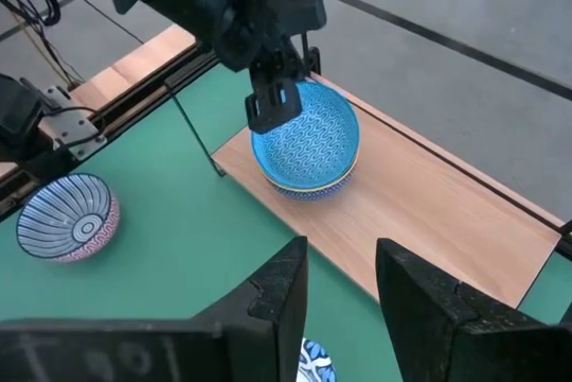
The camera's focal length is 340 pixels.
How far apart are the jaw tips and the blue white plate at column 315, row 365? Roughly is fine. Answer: The blue white plate at column 315, row 365 is 28 centimetres away.
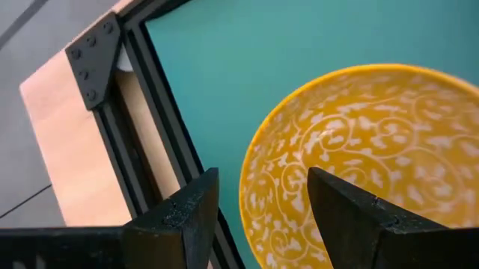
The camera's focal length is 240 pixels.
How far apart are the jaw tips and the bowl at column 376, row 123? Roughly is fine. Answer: The bowl is 6 centimetres away.
